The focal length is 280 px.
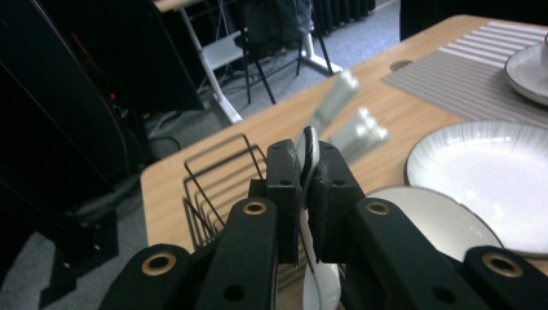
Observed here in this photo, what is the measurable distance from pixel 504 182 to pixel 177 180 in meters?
0.459

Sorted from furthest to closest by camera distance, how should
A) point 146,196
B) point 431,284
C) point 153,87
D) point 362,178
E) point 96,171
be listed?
point 153,87, point 96,171, point 146,196, point 362,178, point 431,284

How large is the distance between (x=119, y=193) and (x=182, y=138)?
50.6 centimetres

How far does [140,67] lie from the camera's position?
1.678 meters

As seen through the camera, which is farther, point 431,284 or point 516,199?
point 516,199

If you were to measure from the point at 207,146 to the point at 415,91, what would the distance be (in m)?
0.393

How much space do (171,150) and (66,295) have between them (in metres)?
0.884

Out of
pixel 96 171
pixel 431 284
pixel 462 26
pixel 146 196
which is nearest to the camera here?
pixel 431 284

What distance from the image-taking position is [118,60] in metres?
1.692

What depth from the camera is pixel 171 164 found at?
52.8 centimetres

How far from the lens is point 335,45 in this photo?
7.146 feet

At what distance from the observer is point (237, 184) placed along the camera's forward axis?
17.31 inches

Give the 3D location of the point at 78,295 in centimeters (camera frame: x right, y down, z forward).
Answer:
(-79.9, 57.4, 113.9)

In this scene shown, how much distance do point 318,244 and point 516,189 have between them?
0.329 meters

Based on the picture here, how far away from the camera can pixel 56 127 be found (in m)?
1.244

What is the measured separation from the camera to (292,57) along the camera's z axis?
2.206 metres

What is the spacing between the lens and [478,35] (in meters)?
0.572

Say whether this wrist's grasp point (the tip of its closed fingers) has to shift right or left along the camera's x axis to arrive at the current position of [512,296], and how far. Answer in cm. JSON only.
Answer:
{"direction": "right", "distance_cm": 3.0}

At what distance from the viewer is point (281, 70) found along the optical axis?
6.897ft

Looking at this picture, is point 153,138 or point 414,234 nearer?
point 414,234

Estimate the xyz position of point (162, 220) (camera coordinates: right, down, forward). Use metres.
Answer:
(-0.169, 0.099, 0.426)

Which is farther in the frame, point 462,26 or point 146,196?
point 462,26

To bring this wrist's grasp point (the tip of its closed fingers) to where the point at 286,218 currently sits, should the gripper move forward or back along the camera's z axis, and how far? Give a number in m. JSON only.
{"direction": "back", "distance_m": 0.033}

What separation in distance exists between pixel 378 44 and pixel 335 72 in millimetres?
488

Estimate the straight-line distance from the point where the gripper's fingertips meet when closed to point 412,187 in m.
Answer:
0.175

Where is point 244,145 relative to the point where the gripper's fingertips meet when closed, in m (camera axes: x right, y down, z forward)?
(-0.062, -0.025, 0.397)

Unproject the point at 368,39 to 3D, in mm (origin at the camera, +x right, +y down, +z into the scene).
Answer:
(724, -875, 2107)
